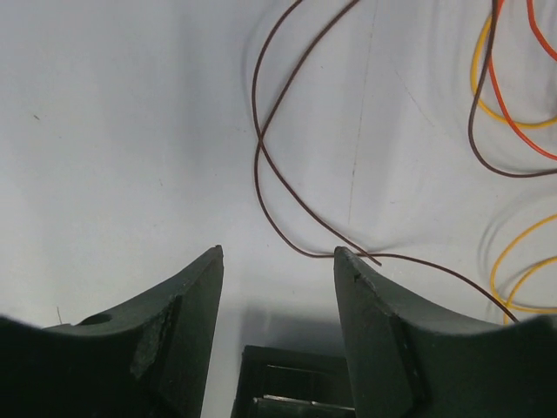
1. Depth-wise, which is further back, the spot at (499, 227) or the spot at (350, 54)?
spot at (499, 227)
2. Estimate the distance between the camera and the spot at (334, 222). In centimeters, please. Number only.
19.8
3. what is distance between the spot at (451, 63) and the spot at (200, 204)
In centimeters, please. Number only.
14.9
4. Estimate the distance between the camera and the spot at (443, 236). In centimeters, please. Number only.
19.8
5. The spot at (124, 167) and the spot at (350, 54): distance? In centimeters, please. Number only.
13.5
